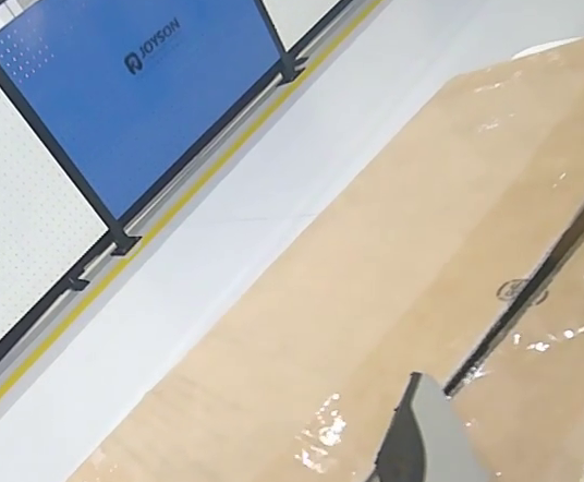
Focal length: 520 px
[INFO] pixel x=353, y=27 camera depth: 3.304 m
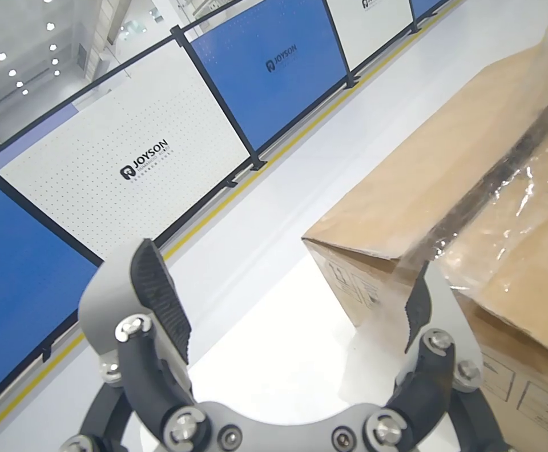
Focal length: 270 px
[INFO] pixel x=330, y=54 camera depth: 2.642 m
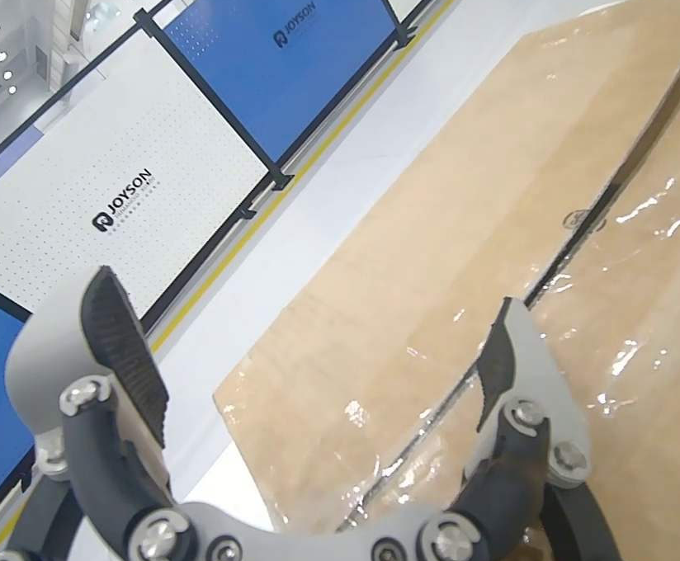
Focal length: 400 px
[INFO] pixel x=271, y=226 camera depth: 2.128 m
